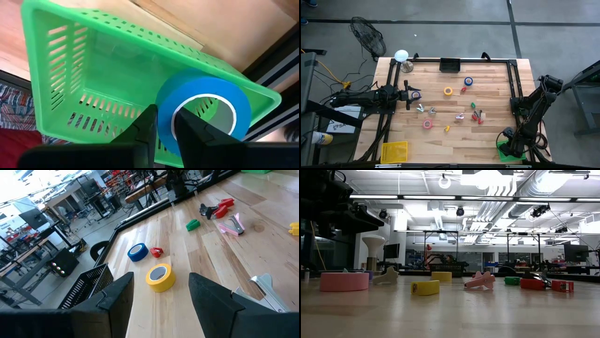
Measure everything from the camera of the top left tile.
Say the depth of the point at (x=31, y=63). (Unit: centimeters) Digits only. 8.5
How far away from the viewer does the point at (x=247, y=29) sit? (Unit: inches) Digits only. 4.7
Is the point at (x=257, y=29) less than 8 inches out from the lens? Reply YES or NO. YES
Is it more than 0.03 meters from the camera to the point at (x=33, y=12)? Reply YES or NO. YES
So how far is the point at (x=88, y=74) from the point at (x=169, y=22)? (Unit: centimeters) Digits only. 9.4
